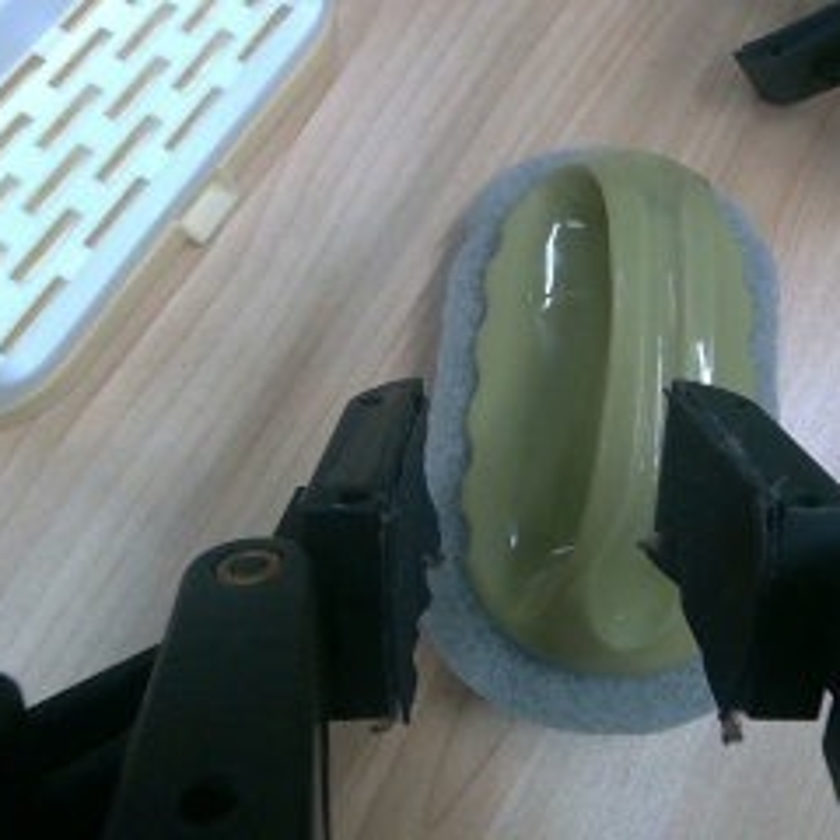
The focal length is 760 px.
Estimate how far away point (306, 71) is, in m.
0.206
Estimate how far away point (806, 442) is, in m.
0.194
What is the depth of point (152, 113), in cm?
19.2
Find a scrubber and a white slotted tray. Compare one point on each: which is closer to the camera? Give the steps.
Scrubber: pixel (614, 271), depth ≈ 14.8 cm
White slotted tray: pixel (47, 152), depth ≈ 18.7 cm
Depths: 14.8 < 18.7
Closer: scrubber
